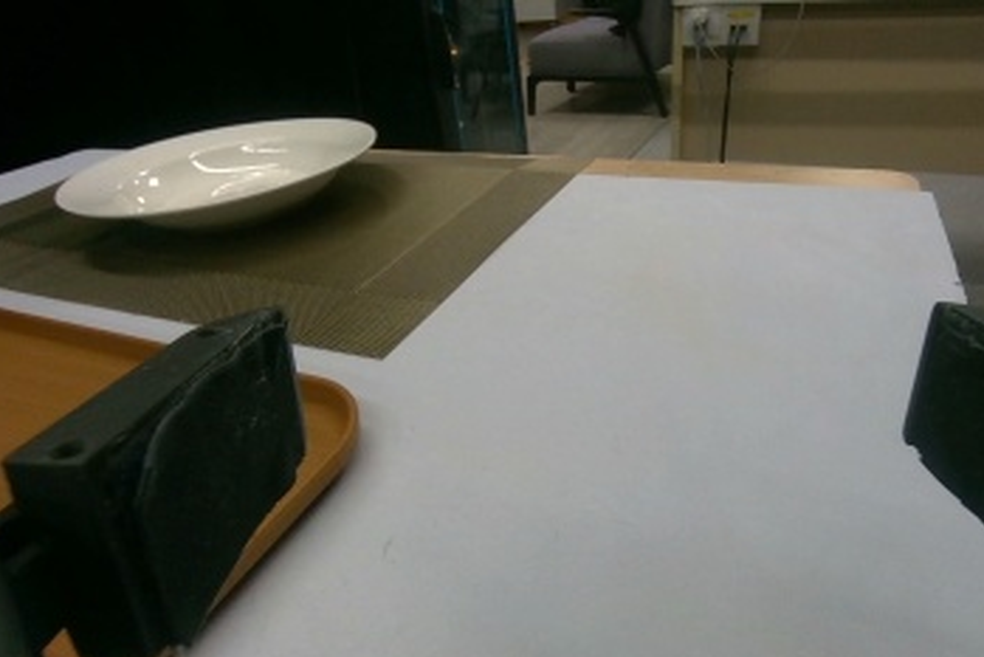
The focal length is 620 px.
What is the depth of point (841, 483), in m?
0.190
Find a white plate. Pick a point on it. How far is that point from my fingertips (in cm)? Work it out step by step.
Where the fingertips would meet: at (608, 374), depth ≈ 11.2 cm
White plate: at (207, 179), depth ≈ 48.5 cm
Forward = object depth − fingertip depth = 48.5 − 11.2 = 37.3 cm
Right of the fingertips ≈ -29.0 cm
Down from the fingertips ≈ -13.3 cm
Distance = √(forward² + right² + down²) = √(37.3² + (-29.0)² + (-13.3)²) = 49.1 cm
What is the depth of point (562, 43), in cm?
313.6
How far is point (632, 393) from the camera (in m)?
0.238
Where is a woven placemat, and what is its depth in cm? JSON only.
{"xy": [359, 260], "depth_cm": 36.3}
